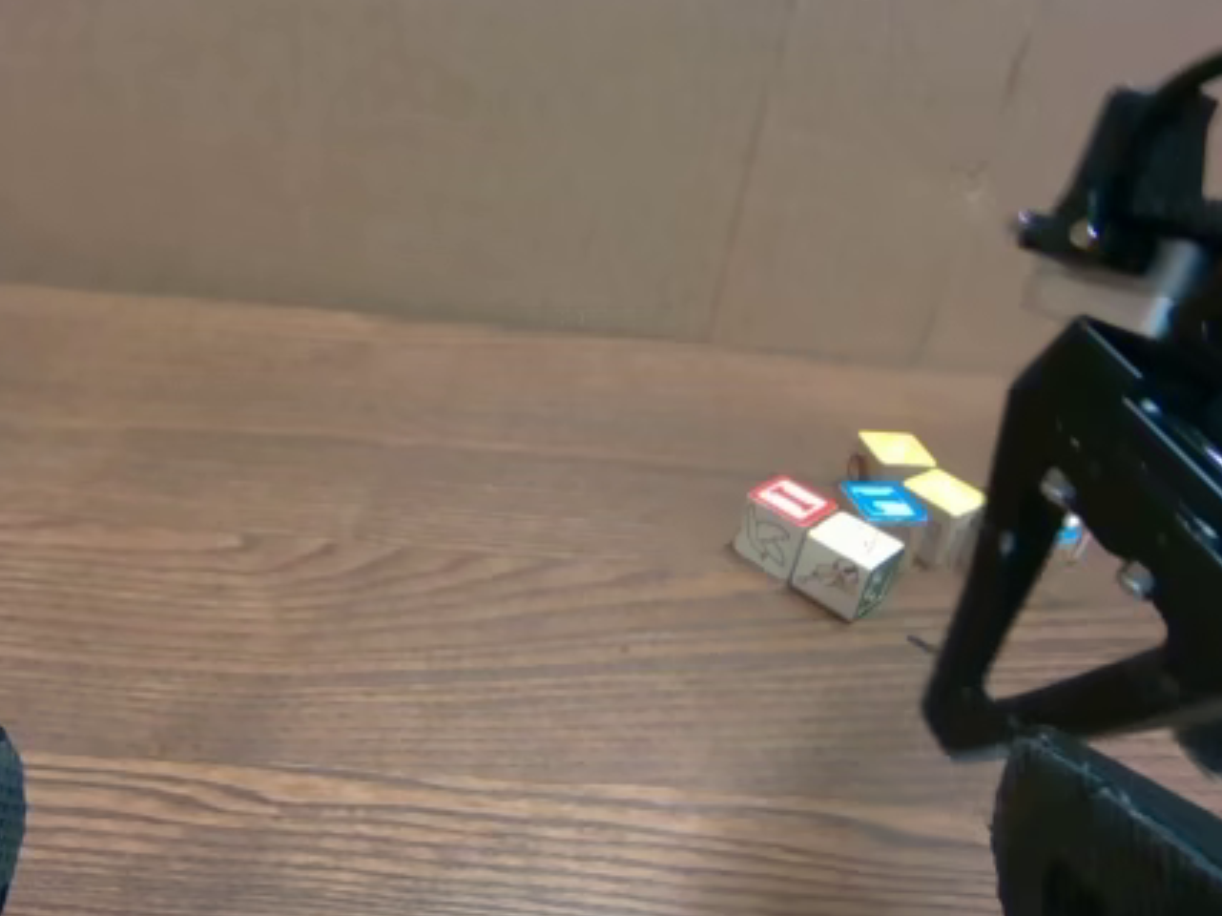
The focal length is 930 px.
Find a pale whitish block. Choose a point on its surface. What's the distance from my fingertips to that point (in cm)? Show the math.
Where the fingertips would meet: pixel (487, 778), depth ≈ 9.5 cm
Pale whitish block: pixel (845, 573), depth ≈ 38.0 cm
Ahead = object depth − fingertip depth = 38.0 − 9.5 = 28.5 cm
Right of the fingertips ≈ 14.4 cm
Down from the fingertips ≈ 1.7 cm
Distance = √(ahead² + right² + down²) = √(28.5² + 14.4² + 1.7²) = 32.0 cm
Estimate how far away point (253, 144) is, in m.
0.580
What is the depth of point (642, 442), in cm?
50.5
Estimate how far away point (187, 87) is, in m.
0.565
